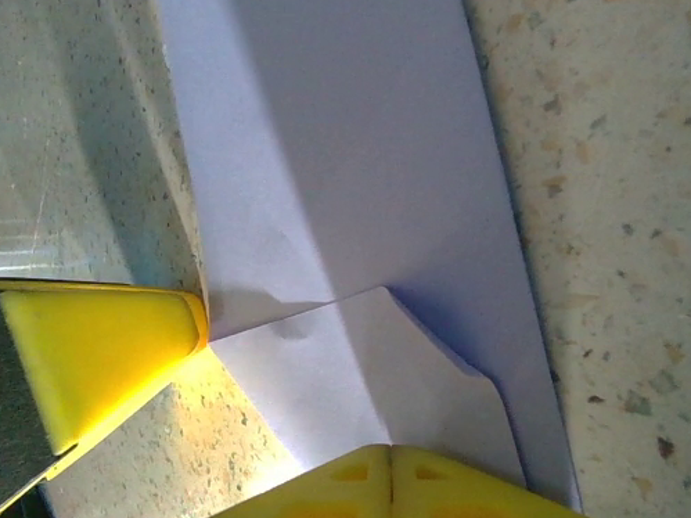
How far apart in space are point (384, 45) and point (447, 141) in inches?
0.84

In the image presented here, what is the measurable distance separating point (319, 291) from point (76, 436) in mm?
58

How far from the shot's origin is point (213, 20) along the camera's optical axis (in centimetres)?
13.2

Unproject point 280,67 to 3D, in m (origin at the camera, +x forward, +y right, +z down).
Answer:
(0.113, -0.013, -0.039)

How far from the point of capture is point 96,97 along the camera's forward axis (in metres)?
0.210

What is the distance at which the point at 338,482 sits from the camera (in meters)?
0.076

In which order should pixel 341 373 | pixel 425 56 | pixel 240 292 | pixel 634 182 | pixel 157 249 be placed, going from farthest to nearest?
pixel 157 249 > pixel 240 292 > pixel 341 373 > pixel 425 56 > pixel 634 182

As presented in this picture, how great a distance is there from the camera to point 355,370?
10.3cm

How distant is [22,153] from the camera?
321 mm

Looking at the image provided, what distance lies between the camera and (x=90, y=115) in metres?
0.218

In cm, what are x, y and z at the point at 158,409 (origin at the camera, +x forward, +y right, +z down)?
(19.0, -6.4, 5.2)

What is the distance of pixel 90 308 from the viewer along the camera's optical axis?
12.2 centimetres

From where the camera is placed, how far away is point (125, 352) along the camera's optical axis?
0.409ft

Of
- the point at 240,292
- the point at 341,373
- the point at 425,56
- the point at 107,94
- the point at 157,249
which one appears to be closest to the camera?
the point at 425,56

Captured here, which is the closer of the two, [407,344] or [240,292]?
[407,344]

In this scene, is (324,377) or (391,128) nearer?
(391,128)

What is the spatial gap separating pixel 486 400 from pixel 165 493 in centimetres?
15.5

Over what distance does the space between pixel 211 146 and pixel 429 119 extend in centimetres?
7.4

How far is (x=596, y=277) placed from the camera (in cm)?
6.6

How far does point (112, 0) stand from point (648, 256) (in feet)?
0.626

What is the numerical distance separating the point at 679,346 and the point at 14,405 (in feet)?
0.390

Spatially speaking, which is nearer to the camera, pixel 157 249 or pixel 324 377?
pixel 324 377

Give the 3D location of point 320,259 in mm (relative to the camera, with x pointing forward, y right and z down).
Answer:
(108, -5, 0)
